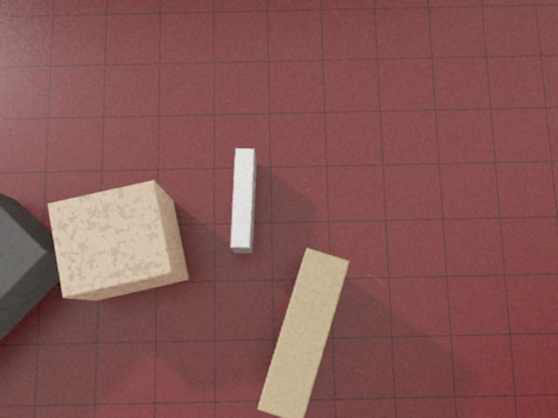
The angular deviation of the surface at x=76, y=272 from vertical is 90°.
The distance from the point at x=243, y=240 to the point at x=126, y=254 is 7.3 cm.
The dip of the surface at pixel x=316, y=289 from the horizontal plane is 0°.
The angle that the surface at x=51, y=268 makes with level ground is 90°.
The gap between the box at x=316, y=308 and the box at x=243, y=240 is 3.4 cm.
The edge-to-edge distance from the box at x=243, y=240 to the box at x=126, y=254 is 3.4 cm.
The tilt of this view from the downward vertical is 10°.
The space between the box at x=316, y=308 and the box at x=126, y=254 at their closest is 7.0 cm.
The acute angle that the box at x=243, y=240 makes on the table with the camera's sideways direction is 88°.
